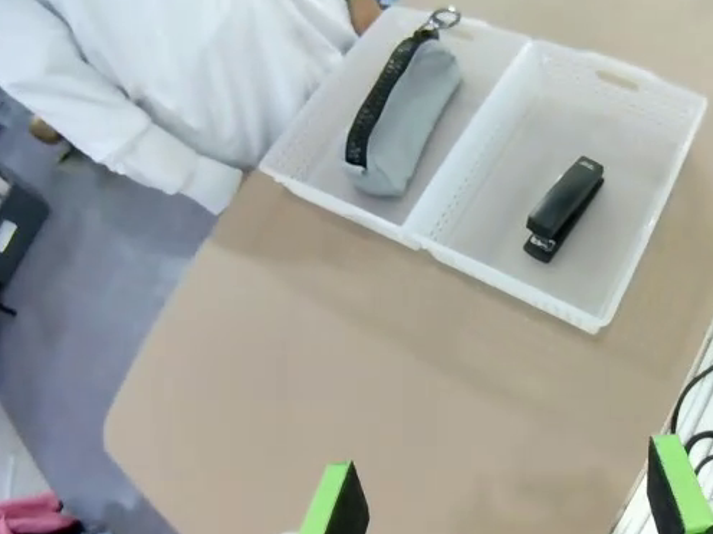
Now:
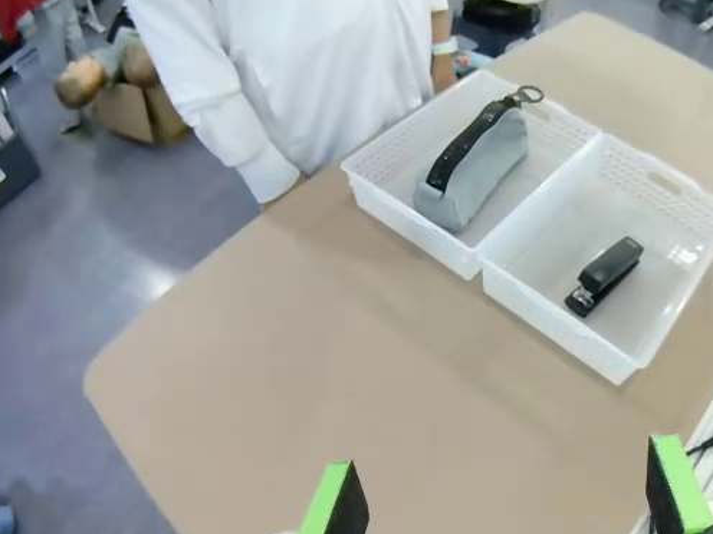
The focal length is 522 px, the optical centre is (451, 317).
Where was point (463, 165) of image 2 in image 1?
[382, 128]
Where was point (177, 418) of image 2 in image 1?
[183, 457]
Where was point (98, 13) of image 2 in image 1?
hidden
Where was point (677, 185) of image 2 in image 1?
[631, 80]
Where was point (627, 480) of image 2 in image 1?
[618, 439]
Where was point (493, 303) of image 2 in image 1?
[447, 269]
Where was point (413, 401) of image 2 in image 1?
[383, 395]
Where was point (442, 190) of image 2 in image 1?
[362, 165]
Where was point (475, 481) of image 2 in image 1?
[457, 467]
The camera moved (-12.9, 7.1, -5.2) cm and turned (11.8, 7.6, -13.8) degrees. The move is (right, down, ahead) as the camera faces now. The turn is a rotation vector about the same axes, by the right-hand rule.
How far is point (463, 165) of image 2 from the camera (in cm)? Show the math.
In image 1: (382, 128)
Lens distortion: too large to triangulate
Estimated depth ~ 63.1 cm
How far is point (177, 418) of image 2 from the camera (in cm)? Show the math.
In image 1: (183, 457)
Lens distortion: too large to triangulate
Estimated depth ~ 52.4 cm
